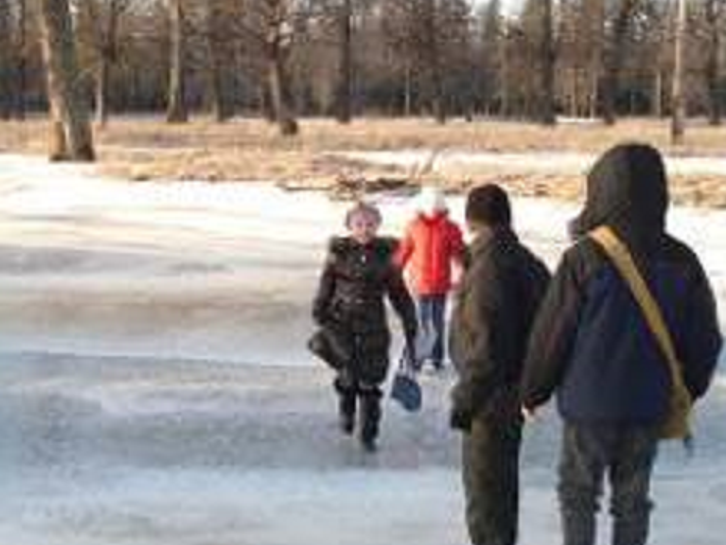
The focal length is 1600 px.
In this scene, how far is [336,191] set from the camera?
24.3 metres

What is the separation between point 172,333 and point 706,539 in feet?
23.2

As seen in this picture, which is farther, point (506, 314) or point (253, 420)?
point (253, 420)

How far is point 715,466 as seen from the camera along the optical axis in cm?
932

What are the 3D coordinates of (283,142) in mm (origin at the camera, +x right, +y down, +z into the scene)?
(-1969, -3205, 39459)

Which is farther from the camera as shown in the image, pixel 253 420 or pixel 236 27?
pixel 236 27

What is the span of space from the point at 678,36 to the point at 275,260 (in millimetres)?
34586

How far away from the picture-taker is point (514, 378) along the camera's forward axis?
655 cm

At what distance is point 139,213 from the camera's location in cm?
2320

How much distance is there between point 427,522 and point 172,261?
10.8 meters

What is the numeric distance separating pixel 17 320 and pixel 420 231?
396cm

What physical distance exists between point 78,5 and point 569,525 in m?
70.9

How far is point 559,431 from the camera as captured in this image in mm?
9990

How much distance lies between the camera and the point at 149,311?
14835 millimetres

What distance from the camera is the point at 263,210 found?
2299 centimetres

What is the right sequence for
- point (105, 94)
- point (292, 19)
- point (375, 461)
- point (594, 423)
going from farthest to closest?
point (105, 94) → point (292, 19) → point (375, 461) → point (594, 423)

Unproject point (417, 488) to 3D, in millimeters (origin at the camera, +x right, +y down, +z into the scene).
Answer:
(293, 1156, 8564)

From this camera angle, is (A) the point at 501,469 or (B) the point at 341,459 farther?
(B) the point at 341,459

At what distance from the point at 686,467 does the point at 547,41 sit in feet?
188

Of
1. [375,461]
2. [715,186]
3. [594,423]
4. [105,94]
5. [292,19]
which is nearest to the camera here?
[594,423]

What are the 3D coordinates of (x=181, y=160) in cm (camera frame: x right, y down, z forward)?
(-341, -212, 3006)

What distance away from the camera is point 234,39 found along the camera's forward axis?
59.9 metres

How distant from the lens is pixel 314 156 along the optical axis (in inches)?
1257
